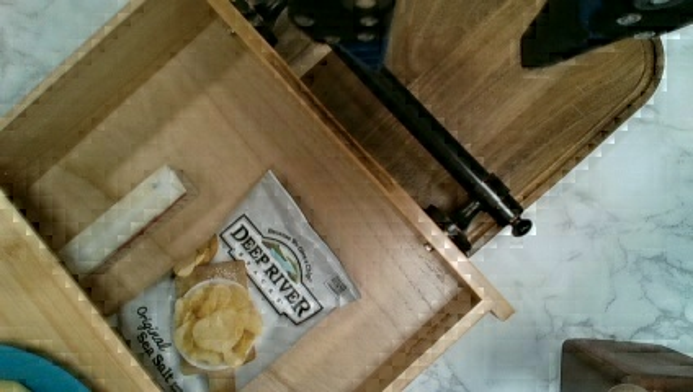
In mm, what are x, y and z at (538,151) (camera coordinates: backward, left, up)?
(-441, -161, 35)

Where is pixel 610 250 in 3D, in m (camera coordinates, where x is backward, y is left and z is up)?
(-0.441, -0.223, -0.052)

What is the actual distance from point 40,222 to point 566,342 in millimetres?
475

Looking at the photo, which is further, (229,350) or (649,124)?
(649,124)

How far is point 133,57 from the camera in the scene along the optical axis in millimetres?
428

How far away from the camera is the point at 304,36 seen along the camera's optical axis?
46.2 cm

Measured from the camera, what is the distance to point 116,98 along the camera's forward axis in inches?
17.88

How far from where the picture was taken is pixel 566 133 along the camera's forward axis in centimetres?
44.0

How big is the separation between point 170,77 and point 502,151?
12.07 inches

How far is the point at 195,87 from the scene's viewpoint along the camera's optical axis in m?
0.459

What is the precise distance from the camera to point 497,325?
44.5cm

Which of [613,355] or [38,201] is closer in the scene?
[613,355]

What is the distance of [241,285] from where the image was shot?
1.313ft

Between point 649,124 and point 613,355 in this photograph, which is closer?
point 613,355

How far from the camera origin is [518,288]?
0.446m

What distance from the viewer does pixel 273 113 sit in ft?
1.478

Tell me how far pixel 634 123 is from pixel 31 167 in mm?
534

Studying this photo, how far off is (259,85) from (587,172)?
0.303 metres

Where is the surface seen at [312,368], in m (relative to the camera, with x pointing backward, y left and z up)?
(-0.428, 0.035, -0.151)

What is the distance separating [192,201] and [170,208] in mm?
23

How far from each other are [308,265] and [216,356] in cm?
9.8
